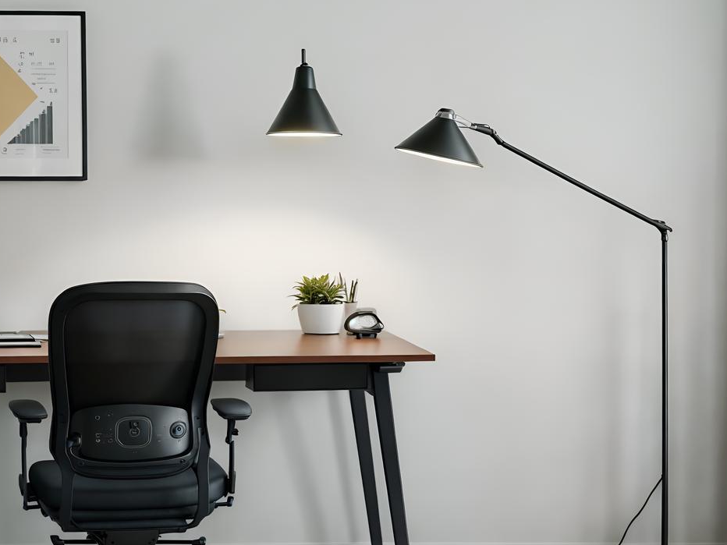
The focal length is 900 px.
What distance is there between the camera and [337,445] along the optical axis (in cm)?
317

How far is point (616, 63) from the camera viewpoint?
323 centimetres

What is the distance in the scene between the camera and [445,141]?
2.74 meters

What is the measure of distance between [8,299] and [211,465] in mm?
1094

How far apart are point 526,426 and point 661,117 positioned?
1.19 m

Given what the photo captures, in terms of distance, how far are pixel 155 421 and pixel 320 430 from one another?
3.39 ft

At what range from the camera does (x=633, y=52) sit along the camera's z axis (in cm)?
324

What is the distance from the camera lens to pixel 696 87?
3259 millimetres

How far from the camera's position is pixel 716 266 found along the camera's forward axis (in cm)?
329

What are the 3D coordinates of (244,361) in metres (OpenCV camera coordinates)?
(-0.33, 0.25, 2.50)

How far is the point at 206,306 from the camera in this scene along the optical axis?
2194 mm

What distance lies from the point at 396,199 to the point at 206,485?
4.27 feet

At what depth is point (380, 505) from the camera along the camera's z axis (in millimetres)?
3185

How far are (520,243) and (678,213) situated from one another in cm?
57

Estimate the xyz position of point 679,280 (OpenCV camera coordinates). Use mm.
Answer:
(1116, 26, 3284)

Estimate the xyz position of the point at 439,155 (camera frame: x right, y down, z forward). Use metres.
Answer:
(0.23, -0.35, 2.72)

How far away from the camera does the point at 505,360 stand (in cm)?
323

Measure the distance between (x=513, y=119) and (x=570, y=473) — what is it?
1.27 m
